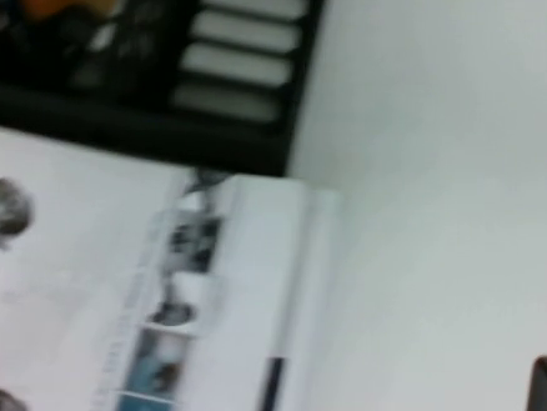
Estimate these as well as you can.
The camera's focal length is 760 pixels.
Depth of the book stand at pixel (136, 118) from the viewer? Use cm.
Approximately 32.5 cm.

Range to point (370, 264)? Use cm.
It's 40.1 cm away.

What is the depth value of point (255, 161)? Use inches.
Maybe 13.1 in.

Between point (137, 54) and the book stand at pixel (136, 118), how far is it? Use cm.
~7.5 cm

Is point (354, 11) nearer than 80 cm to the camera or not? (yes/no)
Yes.

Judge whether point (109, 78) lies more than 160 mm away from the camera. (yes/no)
Yes.

